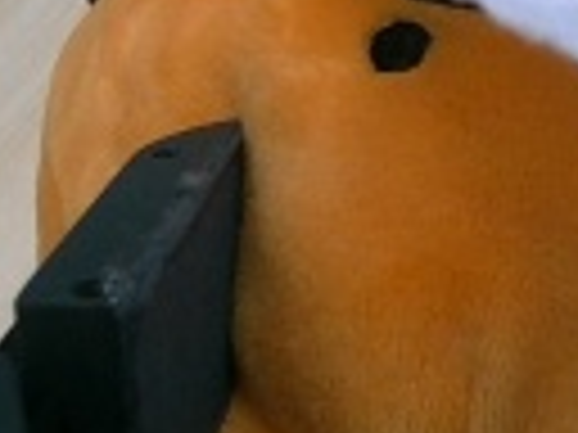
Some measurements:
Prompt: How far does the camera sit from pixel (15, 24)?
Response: 24.6 cm

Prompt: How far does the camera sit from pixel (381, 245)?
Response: 8.0 cm

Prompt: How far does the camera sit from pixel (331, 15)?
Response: 8.6 cm

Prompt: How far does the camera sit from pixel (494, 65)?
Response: 8.0 cm

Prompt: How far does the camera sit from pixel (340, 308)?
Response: 8.0 cm

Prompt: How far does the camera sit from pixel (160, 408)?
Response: 7.1 cm

